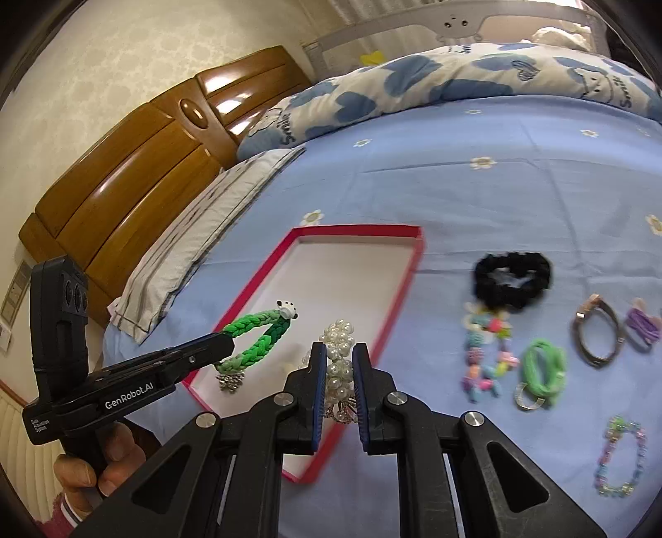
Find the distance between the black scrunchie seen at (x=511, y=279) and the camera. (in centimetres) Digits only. 20.7
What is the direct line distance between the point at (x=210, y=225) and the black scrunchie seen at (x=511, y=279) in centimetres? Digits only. 63.9
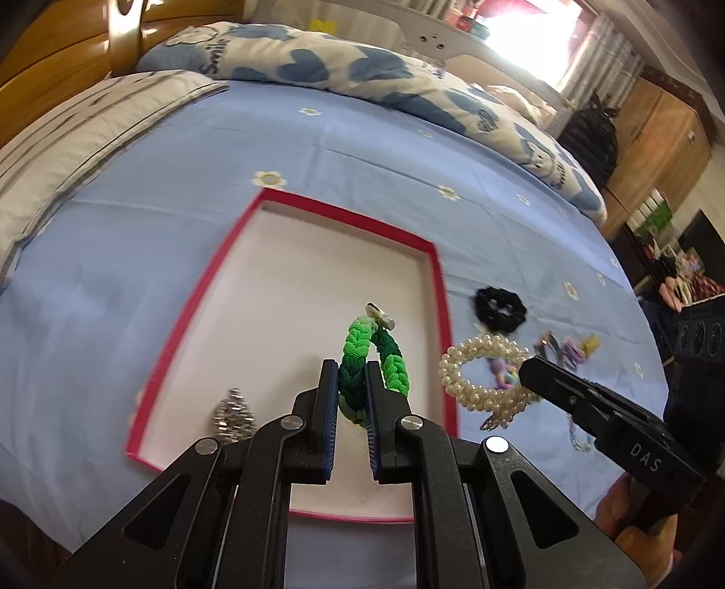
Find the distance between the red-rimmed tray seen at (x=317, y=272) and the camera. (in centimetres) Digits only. 26.9
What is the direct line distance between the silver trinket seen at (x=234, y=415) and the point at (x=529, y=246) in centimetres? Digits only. 56.4
